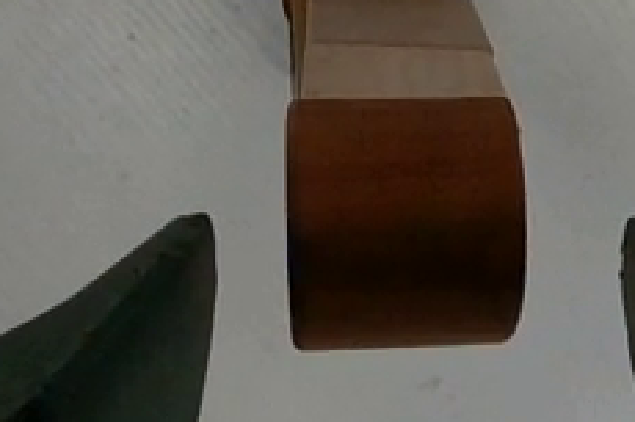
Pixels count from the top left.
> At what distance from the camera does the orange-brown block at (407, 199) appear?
Around 14.1 centimeters.
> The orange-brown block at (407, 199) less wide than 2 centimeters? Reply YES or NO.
NO
